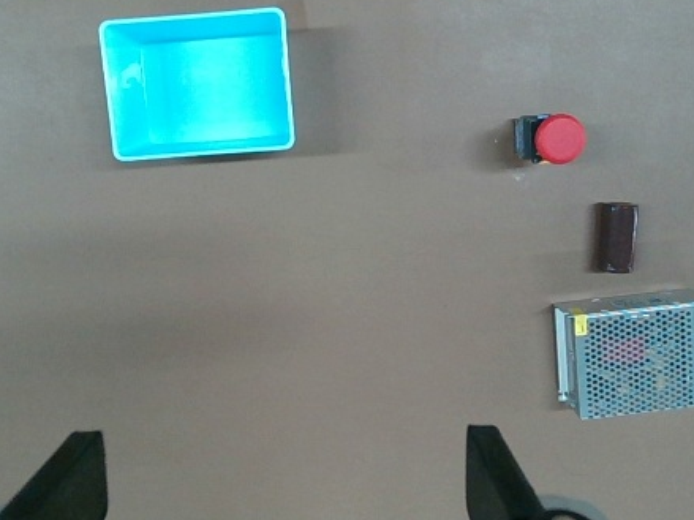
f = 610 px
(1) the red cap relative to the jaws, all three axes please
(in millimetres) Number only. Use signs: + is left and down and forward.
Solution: -191, -90, +321
